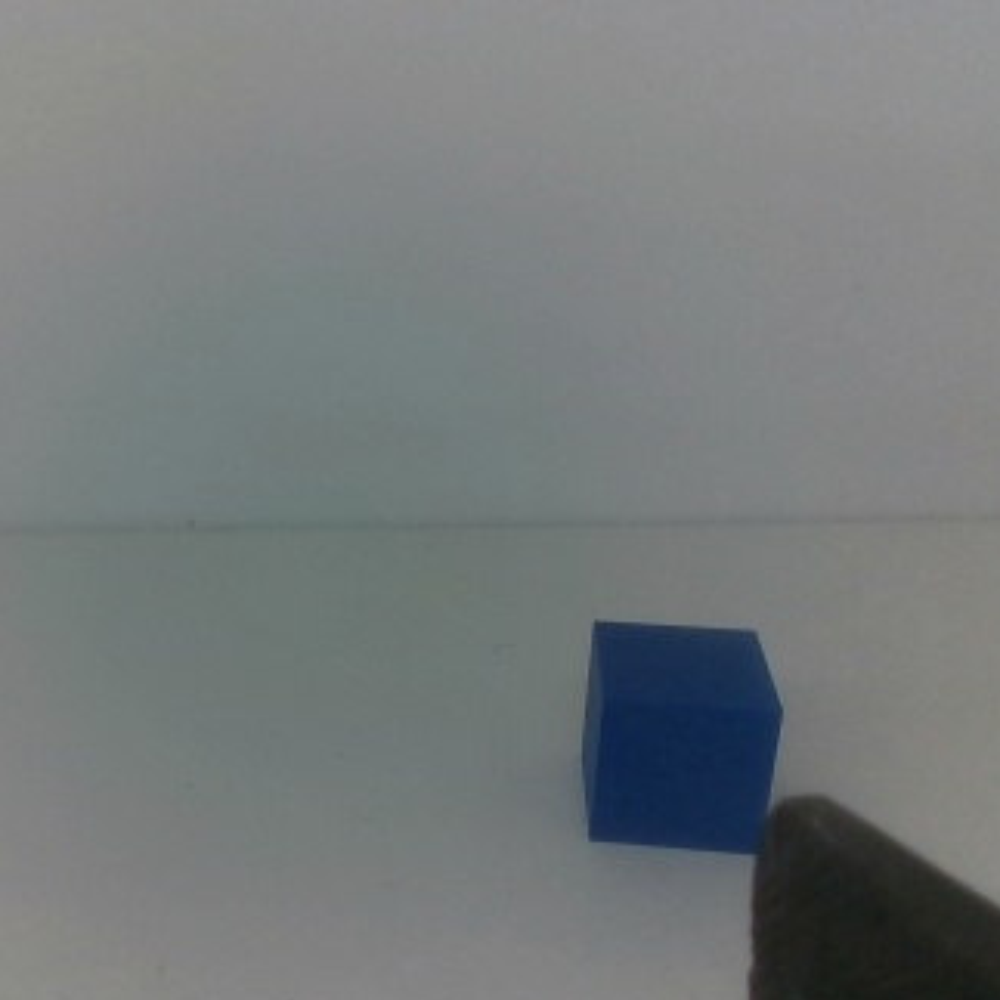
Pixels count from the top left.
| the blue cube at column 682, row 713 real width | 5 cm |
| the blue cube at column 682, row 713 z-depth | 41 cm |
